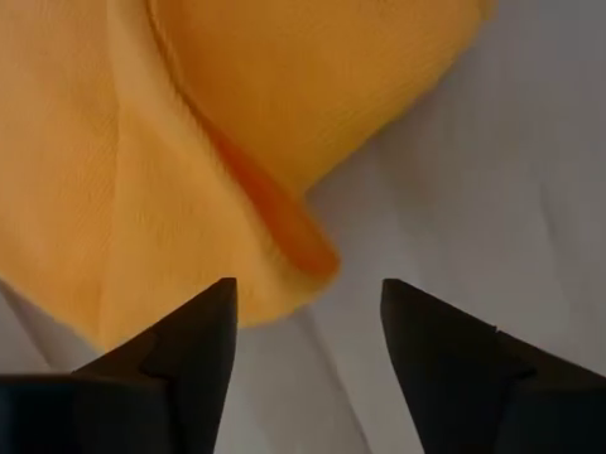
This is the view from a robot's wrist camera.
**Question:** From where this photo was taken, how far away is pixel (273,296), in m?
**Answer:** 0.141 m

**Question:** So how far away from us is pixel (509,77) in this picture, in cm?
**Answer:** 13.4 cm

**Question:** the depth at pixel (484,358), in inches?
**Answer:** 2.6 in

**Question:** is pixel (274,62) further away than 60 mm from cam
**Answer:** Yes

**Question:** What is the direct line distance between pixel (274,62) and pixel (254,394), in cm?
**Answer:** 13.3 cm

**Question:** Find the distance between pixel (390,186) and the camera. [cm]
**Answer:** 14.5 cm

